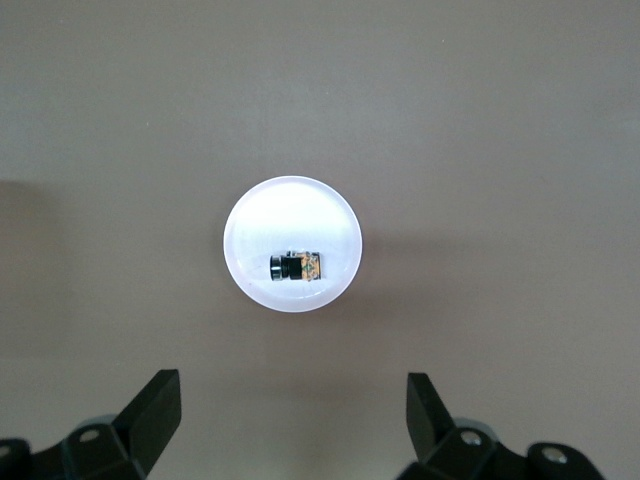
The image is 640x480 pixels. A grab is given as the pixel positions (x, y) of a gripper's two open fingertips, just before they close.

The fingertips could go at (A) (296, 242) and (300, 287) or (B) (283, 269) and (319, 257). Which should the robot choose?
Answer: A

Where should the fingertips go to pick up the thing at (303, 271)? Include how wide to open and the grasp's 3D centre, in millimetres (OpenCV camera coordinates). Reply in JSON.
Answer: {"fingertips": [[294, 245], [297, 283]], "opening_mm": 53, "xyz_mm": [-36, 31, 526]}

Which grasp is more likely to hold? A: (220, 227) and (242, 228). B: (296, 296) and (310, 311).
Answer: A

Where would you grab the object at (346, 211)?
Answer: [[297, 196], [298, 165]]

